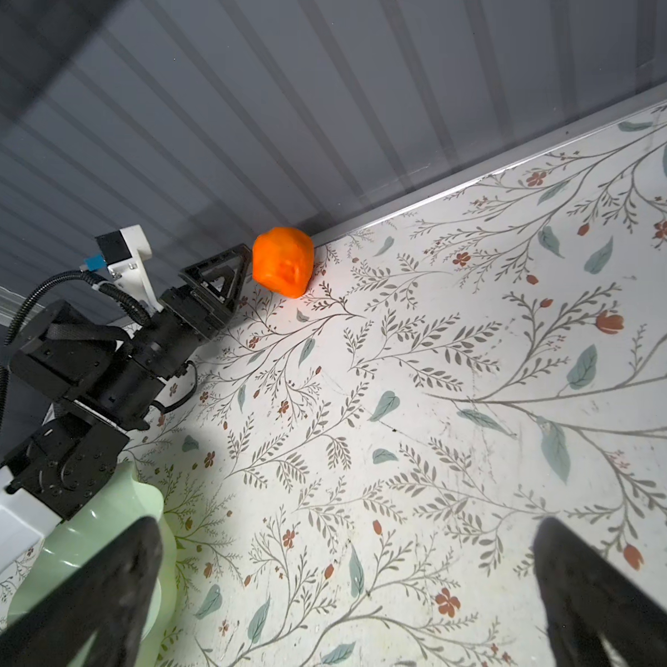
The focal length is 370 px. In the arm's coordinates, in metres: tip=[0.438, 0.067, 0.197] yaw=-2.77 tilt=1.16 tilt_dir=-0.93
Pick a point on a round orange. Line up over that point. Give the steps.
Round orange: pixel (283, 260)
Spot straight below the gripper: (507, 577)
Gap right in the picture ≈ -0.162 m
Gap up in the picture ≈ 0.284 m
Picture right, in the arm's axes = (cos(yaw), sin(yaw)) = (cos(-2.77), sin(-2.77)) = (-0.932, -0.363)
Picture up, in the arm's axes = (-sin(yaw), cos(yaw)) = (0.363, -0.932)
Move = gap right * picture right + gap up * picture up = -0.162 * (-0.932, -0.363) + 0.284 * (0.363, -0.932) = (0.254, -0.206) m
Goal = tip + move = (0.438, 0.067) + (0.254, -0.206) = (0.692, -0.139) m
Distance to move = sqrt(0.254^2 + (-0.206)^2) = 0.327 m
Lined up before the move (within 0.02 m)? 0.327 >= 0.02, so no
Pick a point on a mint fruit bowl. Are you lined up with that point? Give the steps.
Mint fruit bowl: pixel (135, 492)
Spot straight below the gripper: (507, 577)
Gap right in the picture ≈ -0.313 m
Gap up in the picture ≈ 0.074 m
Picture right, in the arm's axes = (cos(yaw), sin(yaw)) = (cos(-2.77), sin(-2.77)) = (-0.932, -0.363)
Picture up, in the arm's axes = (-sin(yaw), cos(yaw)) = (0.363, -0.932)
Move = gap right * picture right + gap up * picture up = -0.313 * (-0.932, -0.363) + 0.074 * (0.363, -0.932) = (0.319, 0.045) m
Goal = tip + move = (0.438, 0.067) + (0.319, 0.045) = (0.757, 0.112) m
Distance to move = sqrt(0.319^2 + 0.045^2) = 0.322 m
Lined up (within 0.02 m)? 0.322 >= 0.02, so no
